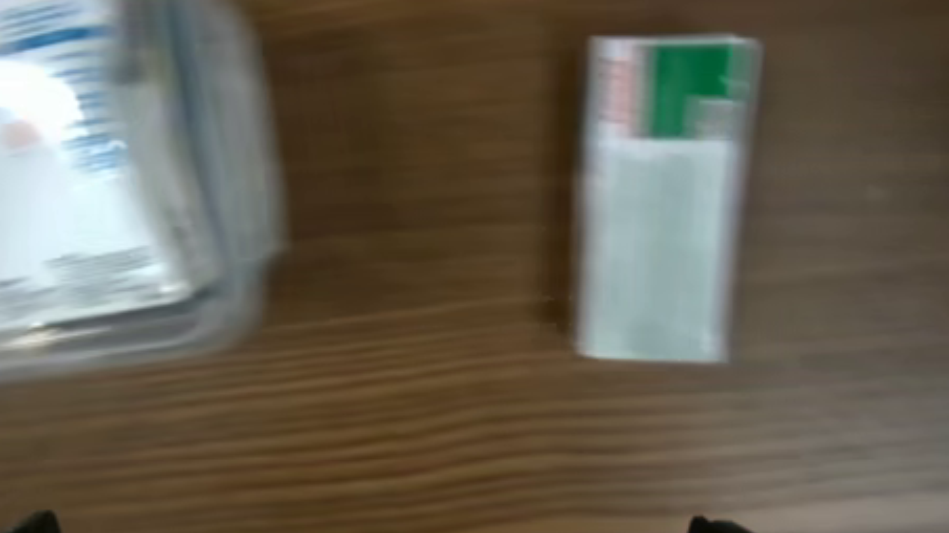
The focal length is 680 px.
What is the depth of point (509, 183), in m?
0.279
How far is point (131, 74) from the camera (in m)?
0.207
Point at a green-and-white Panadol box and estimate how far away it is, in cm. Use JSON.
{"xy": [670, 110], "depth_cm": 24.7}
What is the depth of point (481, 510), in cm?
30.6
